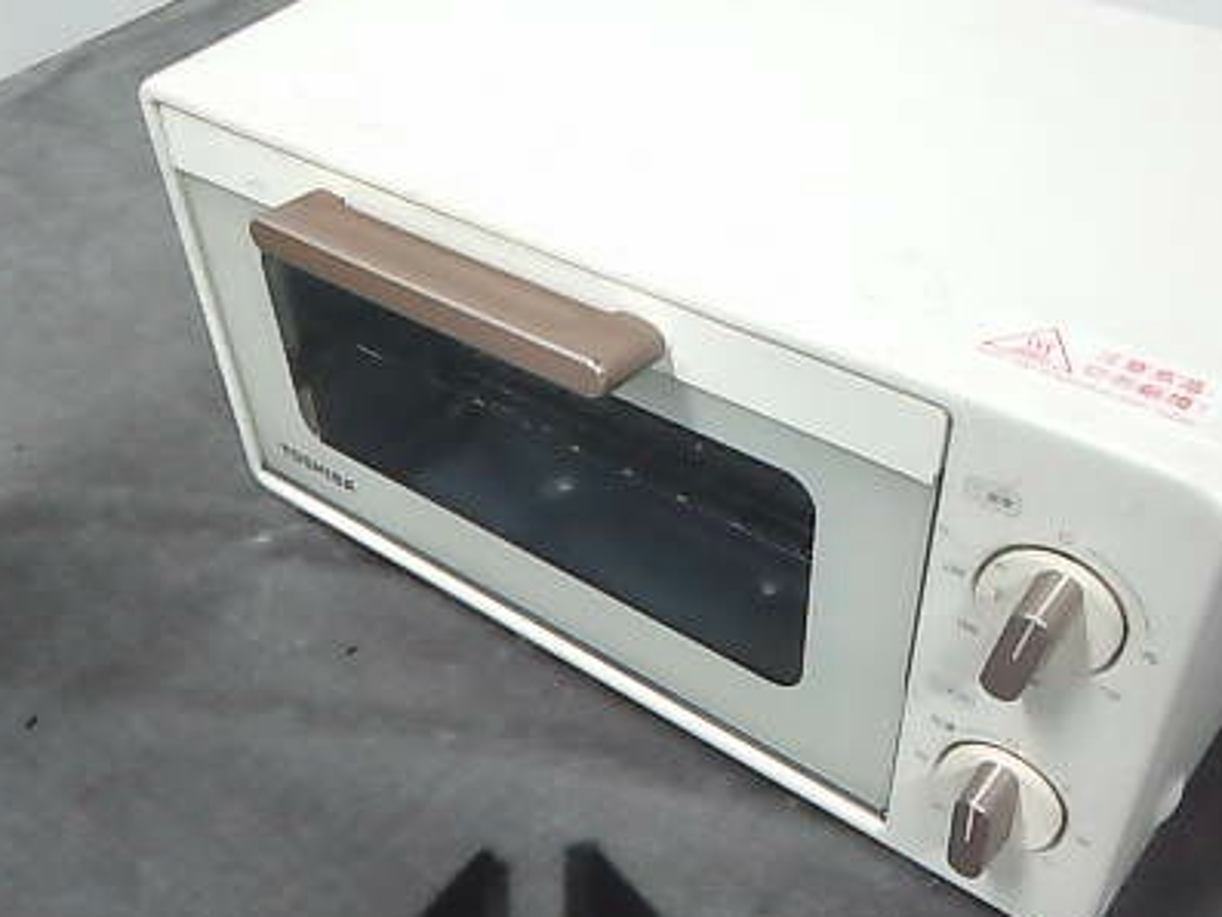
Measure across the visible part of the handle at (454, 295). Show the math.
True span ≈ 2.2 cm
Edges: (440, 331), (469, 259)
Span in the image = √((469 − 440)² + (331 − 259)²) = 78 px
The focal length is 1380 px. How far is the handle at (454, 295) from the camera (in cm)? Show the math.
Distance from the camera = focal length × true span / span in the image = 1380 × 2.2 / 78 = 38.9 cm
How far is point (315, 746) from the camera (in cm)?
50.8
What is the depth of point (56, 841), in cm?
48.6
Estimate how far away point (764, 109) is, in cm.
41.0
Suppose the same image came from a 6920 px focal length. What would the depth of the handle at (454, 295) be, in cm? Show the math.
Distance from the camera = focal length × true span / span in the image = 6920 × 2.2 / 78 = 195.2 cm
